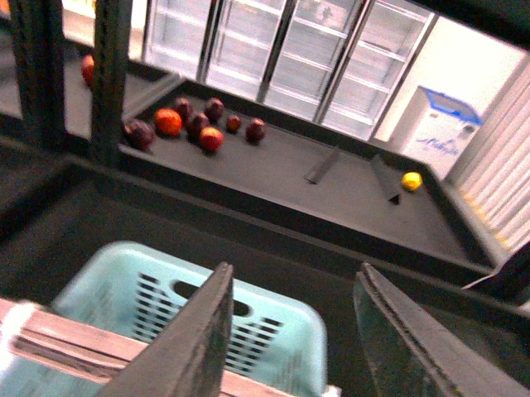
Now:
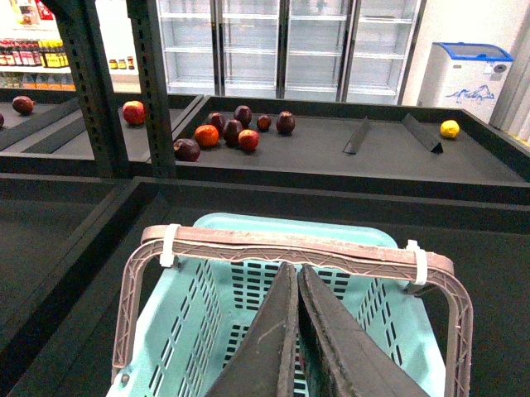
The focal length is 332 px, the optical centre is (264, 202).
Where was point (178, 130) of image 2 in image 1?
[139, 107]
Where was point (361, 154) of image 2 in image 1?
[322, 185]
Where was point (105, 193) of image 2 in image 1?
[26, 162]
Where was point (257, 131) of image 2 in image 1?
[224, 132]
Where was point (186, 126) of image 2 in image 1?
[151, 105]
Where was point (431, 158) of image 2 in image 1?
[387, 207]
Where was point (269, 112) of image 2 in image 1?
[243, 113]
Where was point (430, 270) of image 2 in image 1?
out of view
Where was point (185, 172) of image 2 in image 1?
[127, 163]
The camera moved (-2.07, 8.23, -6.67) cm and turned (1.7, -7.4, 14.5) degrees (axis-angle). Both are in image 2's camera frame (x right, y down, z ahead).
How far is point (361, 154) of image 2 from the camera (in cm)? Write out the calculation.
In image 1: (322, 185)
Lens distortion: small
With the camera's turn undone = (322, 185) rotated by (-1.7, 7.4, -14.5) degrees = (362, 175)
Shift in y = 175 - 154 = 21 px
Pixels from centre = 175 - 202 = -27 px
Depth = (focal length * move down - pixels from centre * move ahead) / shift = (332 * 8.23 - (-27) * (-6.67)) / 21 = (2732.36 - 180.09) / 21 = 2552.27 / 21 = 121.5 cm
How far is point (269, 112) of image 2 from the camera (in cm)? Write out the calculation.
In image 1: (243, 113)
Lens distortion: small
With the camera's turn undone = (243, 113) rotated by (-1.7, 7.4, -14.5) degrees = (265, 126)
Shift in y = 126 - 112 = 14 px
Pixels from centre = 126 - 202 = -76 px
Depth = (focal length * move down - pixels from centre * move ahead) / shift = (332 * 8.23 - (-76) * (-6.67)) / 14 = (2732.36 - 506.92) / 14 = 2225.44 / 14 = 159.0 cm
